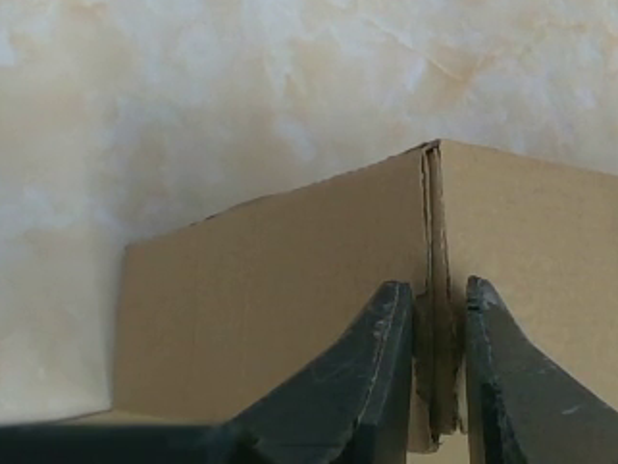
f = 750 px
### Give me the range from the camera to pixel (593,131). Tell me briefly.
Along the camera's viewing axis, pixel (593,131) is 18.7 inches out.

### So how far away from us is pixel (351,409) in this picture? Tell me briefly.
The picture puts pixel (351,409) at a depth of 3.4 inches.

### Where along the depth axis is pixel (129,131), counting from the camera? Tell me briefly.
Pixel (129,131) lies at roughly 12.5 inches from the camera.

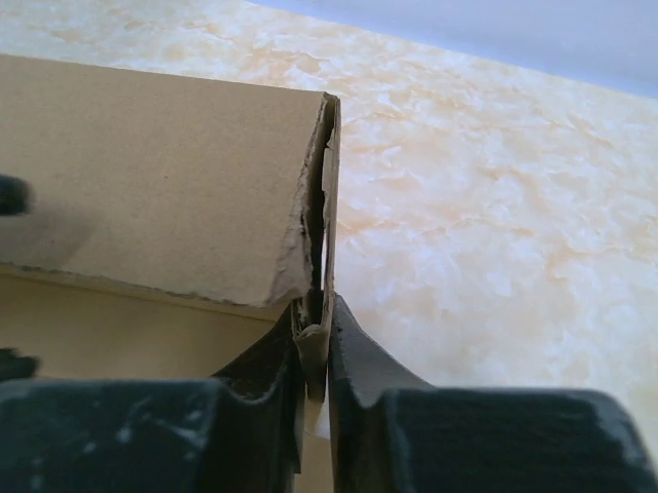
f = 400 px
### Give me the range from the camera to pixel (602,166). Tell me briefly.
Along the camera's viewing axis, pixel (602,166) is 13.2 inches out.

### So how far away from us is pixel (75,78) in this picture? Tell me briefly.
The picture puts pixel (75,78) at a depth of 3.6 inches.

### Where along the depth axis is pixel (599,125), counting from the camera? Tell me briefly.
Pixel (599,125) lies at roughly 14.3 inches from the camera.

